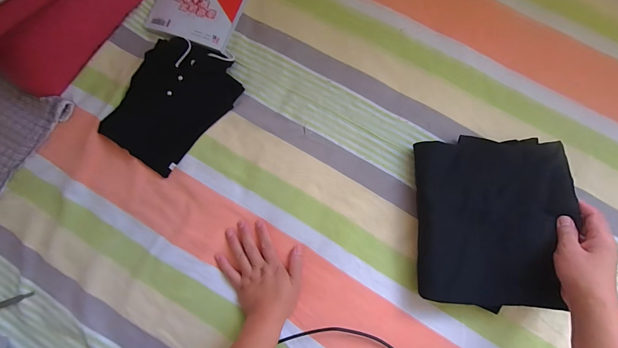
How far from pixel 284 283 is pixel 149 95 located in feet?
1.34

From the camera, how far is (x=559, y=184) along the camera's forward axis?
0.43 meters

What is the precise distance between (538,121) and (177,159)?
0.64 metres

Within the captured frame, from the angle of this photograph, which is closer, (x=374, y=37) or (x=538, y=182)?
(x=538, y=182)

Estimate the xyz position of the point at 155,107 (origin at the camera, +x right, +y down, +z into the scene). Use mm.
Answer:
(-278, -120, 531)

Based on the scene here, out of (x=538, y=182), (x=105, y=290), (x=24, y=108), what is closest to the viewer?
(x=538, y=182)

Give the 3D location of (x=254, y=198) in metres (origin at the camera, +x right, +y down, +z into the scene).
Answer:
(-0.097, 0.045, 0.524)

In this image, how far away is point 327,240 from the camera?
50.6cm

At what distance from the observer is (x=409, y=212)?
491mm

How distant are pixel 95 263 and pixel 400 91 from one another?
62.3 cm

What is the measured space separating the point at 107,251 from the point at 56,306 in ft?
0.39

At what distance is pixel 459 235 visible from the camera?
44.5 centimetres

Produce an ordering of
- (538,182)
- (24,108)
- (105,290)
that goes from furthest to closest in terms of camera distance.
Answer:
(24,108), (105,290), (538,182)

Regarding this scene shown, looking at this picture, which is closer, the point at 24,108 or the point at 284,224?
the point at 284,224

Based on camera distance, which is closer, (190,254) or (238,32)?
(190,254)

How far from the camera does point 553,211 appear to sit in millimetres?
428

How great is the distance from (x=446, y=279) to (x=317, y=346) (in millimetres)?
228

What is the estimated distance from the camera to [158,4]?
584 mm

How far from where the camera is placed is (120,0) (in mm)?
632

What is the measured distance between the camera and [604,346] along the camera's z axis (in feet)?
1.08

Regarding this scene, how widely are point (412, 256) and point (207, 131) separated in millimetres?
418

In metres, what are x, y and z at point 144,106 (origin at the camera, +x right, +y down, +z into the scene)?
(-0.298, -0.123, 0.532)

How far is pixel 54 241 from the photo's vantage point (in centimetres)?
52.0
